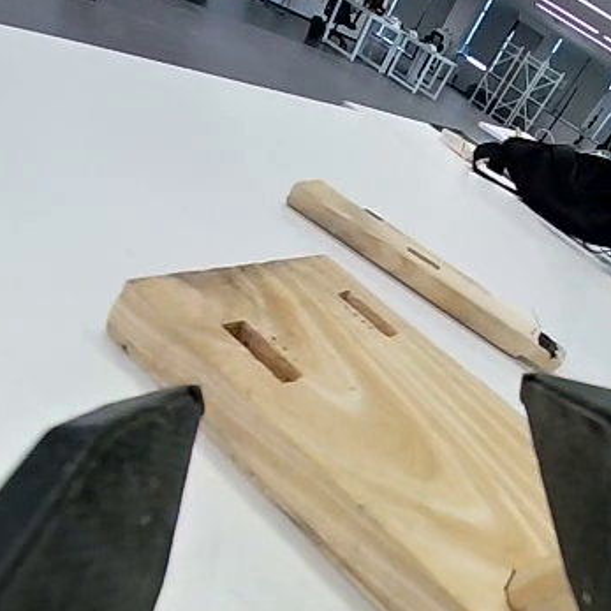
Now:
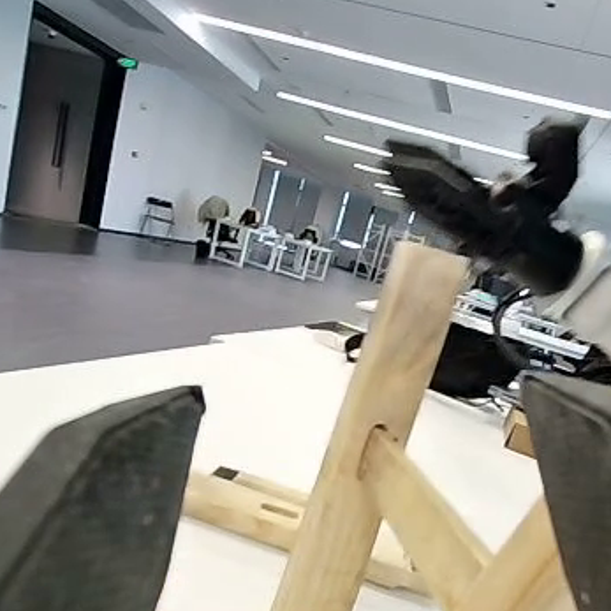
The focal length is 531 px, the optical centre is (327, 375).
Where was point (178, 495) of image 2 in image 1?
on the gripper
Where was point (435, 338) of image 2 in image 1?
moved
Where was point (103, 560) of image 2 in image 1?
on the gripper
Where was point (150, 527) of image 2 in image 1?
on the gripper
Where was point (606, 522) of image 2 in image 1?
on the gripper
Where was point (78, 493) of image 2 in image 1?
on the gripper
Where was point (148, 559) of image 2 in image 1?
on the gripper
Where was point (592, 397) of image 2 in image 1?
on the gripper
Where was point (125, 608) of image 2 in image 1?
on the gripper
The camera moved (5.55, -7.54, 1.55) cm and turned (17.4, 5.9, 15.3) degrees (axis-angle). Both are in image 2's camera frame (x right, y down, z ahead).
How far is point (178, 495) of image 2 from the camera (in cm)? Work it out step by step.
In image 1: it moves with the camera, so can't triangulate
Estimated depth ≈ 9.1 cm
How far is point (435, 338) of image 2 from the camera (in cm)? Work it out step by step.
In image 1: it moved, so can't triangulate
Estimated depth ≈ 23.4 cm
